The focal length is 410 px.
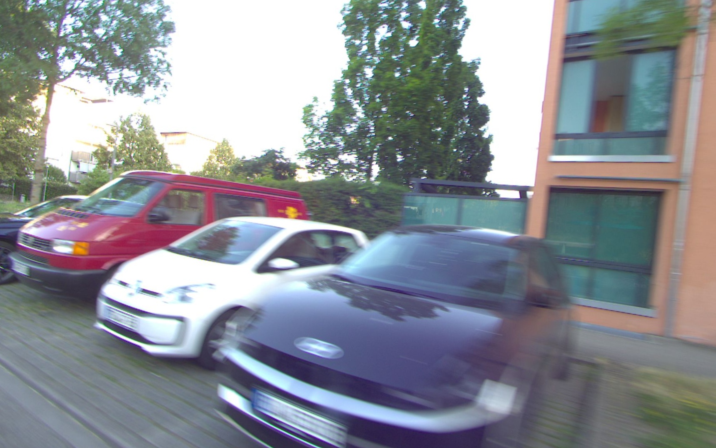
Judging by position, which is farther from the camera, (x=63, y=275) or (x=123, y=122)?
(x=123, y=122)

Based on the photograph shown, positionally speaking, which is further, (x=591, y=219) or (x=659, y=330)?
(x=591, y=219)

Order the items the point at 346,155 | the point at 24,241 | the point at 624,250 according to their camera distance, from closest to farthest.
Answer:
1. the point at 24,241
2. the point at 624,250
3. the point at 346,155

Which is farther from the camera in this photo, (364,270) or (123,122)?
(123,122)

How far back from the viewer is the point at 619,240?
8.23m

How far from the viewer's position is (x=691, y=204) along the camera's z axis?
7.39 metres

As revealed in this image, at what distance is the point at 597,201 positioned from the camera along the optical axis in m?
8.50

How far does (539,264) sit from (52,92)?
10.9 meters

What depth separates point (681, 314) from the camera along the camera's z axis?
7329 millimetres

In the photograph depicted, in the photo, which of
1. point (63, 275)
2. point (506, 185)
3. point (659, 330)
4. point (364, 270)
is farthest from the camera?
point (506, 185)

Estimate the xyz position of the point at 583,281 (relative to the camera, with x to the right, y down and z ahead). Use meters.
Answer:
(4.80, 1.18, 8.59)

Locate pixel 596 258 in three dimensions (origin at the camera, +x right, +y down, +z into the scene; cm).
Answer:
(493, 69, 836)

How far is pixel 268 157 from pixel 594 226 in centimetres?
1731

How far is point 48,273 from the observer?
4.94 metres

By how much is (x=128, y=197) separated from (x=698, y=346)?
31.4ft

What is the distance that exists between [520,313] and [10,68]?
36.2ft

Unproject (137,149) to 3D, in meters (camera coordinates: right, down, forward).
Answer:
(-22.66, -7.39, 43.30)

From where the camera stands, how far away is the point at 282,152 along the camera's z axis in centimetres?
2191

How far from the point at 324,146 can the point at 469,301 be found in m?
15.0

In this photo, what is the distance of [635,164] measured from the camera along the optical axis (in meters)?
7.92

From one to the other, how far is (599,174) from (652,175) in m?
0.87

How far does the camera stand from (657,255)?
7863 mm

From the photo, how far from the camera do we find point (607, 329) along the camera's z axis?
7.66m
